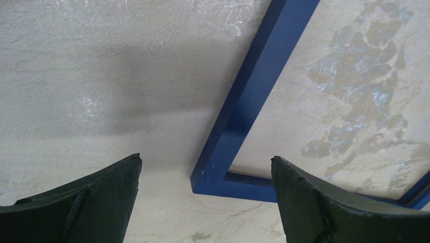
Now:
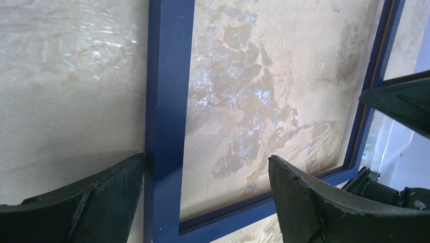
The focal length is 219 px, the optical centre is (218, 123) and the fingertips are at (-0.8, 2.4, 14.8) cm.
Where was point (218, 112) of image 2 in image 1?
[330, 100]
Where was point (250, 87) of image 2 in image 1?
[370, 86]
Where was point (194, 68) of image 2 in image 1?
[327, 54]
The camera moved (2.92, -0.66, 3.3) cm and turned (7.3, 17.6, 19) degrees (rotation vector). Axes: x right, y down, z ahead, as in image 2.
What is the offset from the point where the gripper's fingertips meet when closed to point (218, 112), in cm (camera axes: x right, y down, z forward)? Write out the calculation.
In image 1: (330, 100)
Lens distortion: small
Without the rotation = (330, 100) rotated by (-7.3, -17.6, -19) degrees = (247, 107)
Disparity in x = 247 − 218 = 29 px
Pixels from centre = 247 − 218 = 29 px
Depth = (focal length × move right − pixels from centre × move ahead) / disparity = (219 × 2.92 − 29 × 3.3) / 29 = (639.48 − 95.7) / 29 = 543.78 / 29 = 18.8 cm
Right of the camera = (x − centre x) × depth / focal length = (218 − 218) × 18.8 / 219 = 0.0 cm
Down from the camera = (y − centre y) × depth / focal length = (112 − 123) × 18.8 / 219 = -0.9 cm
From the fingertips = (right, down, depth) − fingertips = (0.0, -0.9, 18.8) − (-0.8, 2.4, 14.8) = (0.8, -3.3, 4.0) cm
If I closed now, would that point be between the fingertips? no
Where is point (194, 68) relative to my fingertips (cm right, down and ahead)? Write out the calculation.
In image 1: (327, 54)
Lens distortion: small
Without the rotation = (327, 54) rotated by (-7.3, -17.6, -19) degrees = (231, 70)
Disparity in x = 231 − 194 = 37 px
Pixels from centre = 231 − 218 = 13 px
Depth = (focal length × move right − pixels from centre × move ahead) / disparity = (219 × 2.92 − 13 × 3.3) / 37 = (639.48 − 42.9) / 37 = 596.58 / 37 = 16.1 cm
Right of the camera = (x − centre x) × depth / focal length = (194 − 218) × 16.1 / 219 = -1.8 cm
Down from the camera = (y − centre y) × depth / focal length = (68 − 123) × 16.1 / 219 = -4.0 cm
From the fingertips = (right, down, depth) − fingertips = (-1.8, -4.0, 16.1) − (-0.8, 2.4, 14.8) = (-1.0, -6.4, 1.3) cm
If I closed now, would that point be between the fingertips? no
